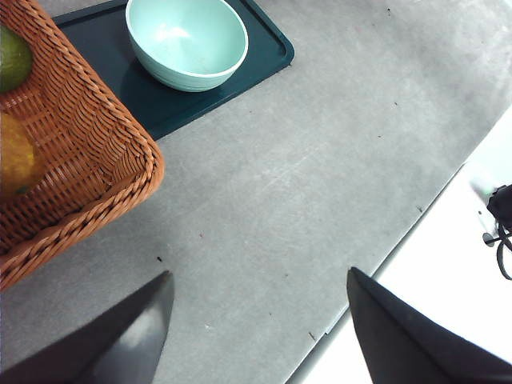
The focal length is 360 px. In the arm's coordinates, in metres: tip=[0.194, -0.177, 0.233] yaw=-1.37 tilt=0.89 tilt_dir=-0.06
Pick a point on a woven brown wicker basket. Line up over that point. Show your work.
Woven brown wicker basket: pixel (104, 164)
Where the gripper would land: (186, 345)
Offset right in the picture ≈ -0.089 m
Offset up in the picture ≈ 0.142 m
Picture right, in the arm's axes = (cos(yaw), sin(yaw)) = (cos(-1.37), sin(-1.37)) = (0.199, -0.980)
Picture up, in the arm's axes = (-sin(yaw), cos(yaw)) = (0.980, 0.199)
Move = offset right × picture right + offset up × picture up = -0.089 × (0.199, -0.980) + 0.142 × (0.980, 0.199) = (0.121, 0.115) m
Target = tip + move = (0.194, -0.177) + (0.121, 0.115) = (0.315, -0.062) m
Length of the move = √(0.121² + 0.115²) = 0.167 m
Lined up before the move (within 0.02 m)? 0.167 ≥ 0.02, so no
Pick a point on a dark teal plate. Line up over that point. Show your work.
Dark teal plate: pixel (97, 30)
Where the gripper would land: (186, 345)
Offset right in the picture ≈ -0.126 m
Offset up in the picture ≈ 0.304 m
Picture right, in the arm's axes = (cos(yaw), sin(yaw)) = (cos(-1.37), sin(-1.37)) = (0.199, -0.980)
Picture up, in the arm's axes = (-sin(yaw), cos(yaw)) = (0.980, 0.199)
Move = offset right × picture right + offset up × picture up = -0.126 × (0.199, -0.980) + 0.304 × (0.980, 0.199) = (0.273, 0.184) m
Target = tip + move = (0.194, -0.177) + (0.273, 0.184) = (0.467, 0.007) m
Length of the move = √(0.273² + 0.184²) = 0.329 m
Lined up before the move (within 0.02 m)? 0.329 ≥ 0.02, so no
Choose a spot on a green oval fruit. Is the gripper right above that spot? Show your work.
Green oval fruit: pixel (14, 50)
Where the gripper would land: (186, 345)
Offset right in the picture ≈ -0.164 m
Offset up in the picture ≈ 0.205 m
Picture right, in the arm's axes = (cos(yaw), sin(yaw)) = (cos(-1.37), sin(-1.37)) = (0.199, -0.980)
Picture up, in the arm's axes = (-sin(yaw), cos(yaw)) = (0.980, 0.199)
Move = offset right × picture right + offset up × picture up = -0.164 × (0.199, -0.980) + 0.205 × (0.980, 0.199) = (0.168, 0.202) m
Target = tip + move = (0.194, -0.177) + (0.168, 0.202) = (0.362, 0.025) m
Length of the move = √(0.168² + 0.202²) = 0.263 m
Lined up (within 0.02 m)? 0.263 ≥ 0.02, so no
